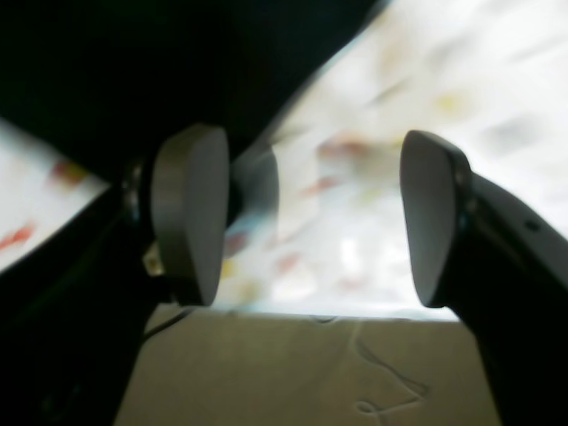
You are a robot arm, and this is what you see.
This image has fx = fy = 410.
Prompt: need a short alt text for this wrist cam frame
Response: Blurry gripper view over patterned fabric-like surface

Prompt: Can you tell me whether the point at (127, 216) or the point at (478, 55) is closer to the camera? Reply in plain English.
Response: The point at (127, 216), it seems.

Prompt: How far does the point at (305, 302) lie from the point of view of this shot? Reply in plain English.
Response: Approximately 184 mm.

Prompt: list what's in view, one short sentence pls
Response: Two gripper fingers, a dark item, a pale surface with a blurry multicoloured pattern, and a thin stringy line on a brownish area.

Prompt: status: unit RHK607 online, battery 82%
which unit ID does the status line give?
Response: The unit ID is RHK607.

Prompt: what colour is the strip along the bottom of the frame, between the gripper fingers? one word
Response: Brown

